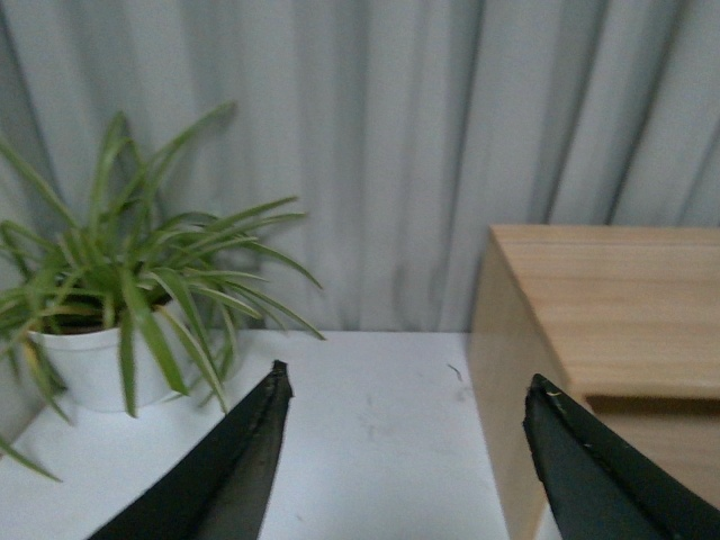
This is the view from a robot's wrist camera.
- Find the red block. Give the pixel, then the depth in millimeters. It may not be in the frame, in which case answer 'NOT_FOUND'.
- NOT_FOUND
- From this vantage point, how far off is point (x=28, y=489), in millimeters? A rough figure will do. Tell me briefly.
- 459 mm from the camera.
